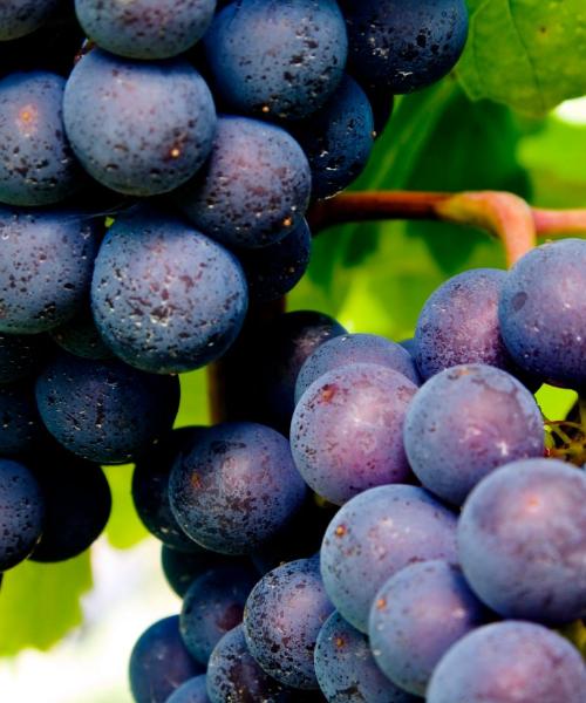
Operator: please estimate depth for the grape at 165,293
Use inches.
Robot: Approximately 7.6 in.
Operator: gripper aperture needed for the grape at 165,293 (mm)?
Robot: Approximately 16 mm.
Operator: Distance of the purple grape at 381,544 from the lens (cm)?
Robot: Approximately 17.9 cm.
